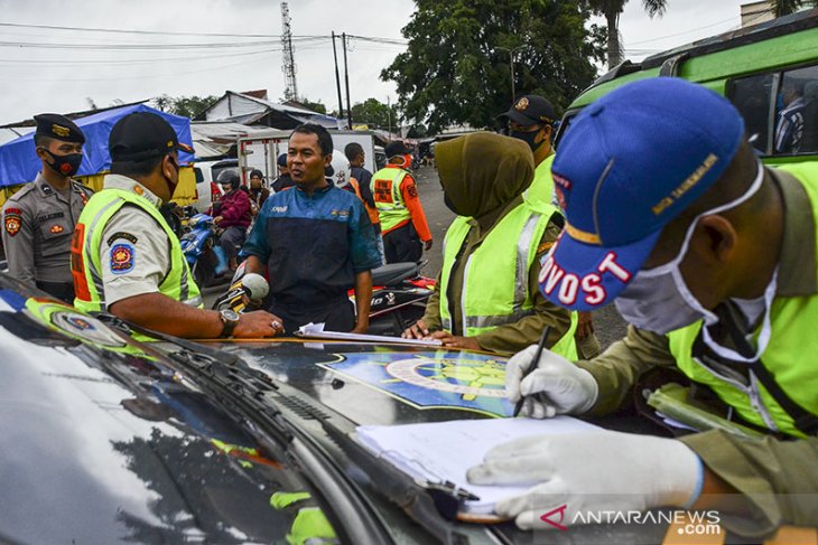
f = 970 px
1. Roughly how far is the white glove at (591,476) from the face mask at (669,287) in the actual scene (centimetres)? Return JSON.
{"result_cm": 21.0}
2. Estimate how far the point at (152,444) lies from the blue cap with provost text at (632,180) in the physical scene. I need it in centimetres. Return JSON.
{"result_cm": 53.7}
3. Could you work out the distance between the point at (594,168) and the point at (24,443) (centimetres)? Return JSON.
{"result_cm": 62.7}
